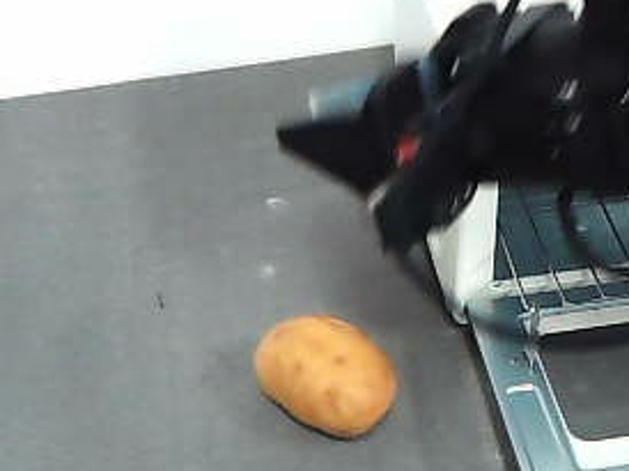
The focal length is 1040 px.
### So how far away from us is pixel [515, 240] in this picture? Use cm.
about 65.2cm

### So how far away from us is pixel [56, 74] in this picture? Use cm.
about 91.2cm

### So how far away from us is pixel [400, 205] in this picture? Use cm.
about 41.5cm

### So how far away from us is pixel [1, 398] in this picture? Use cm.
about 66.2cm

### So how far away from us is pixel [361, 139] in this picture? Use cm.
about 43.2cm

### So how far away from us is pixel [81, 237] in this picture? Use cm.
about 77.3cm

